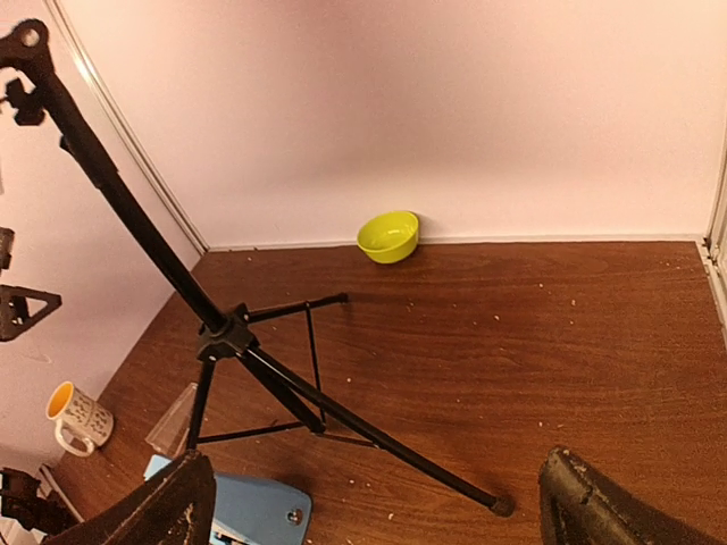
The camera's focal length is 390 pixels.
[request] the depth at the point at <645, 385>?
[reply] 36.1 centimetres
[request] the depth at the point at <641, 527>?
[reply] 4.7 centimetres
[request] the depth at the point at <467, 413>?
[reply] 43.0 centimetres
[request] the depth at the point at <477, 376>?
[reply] 46.3 centimetres
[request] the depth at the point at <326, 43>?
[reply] 52.6 centimetres
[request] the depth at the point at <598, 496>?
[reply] 6.1 centimetres
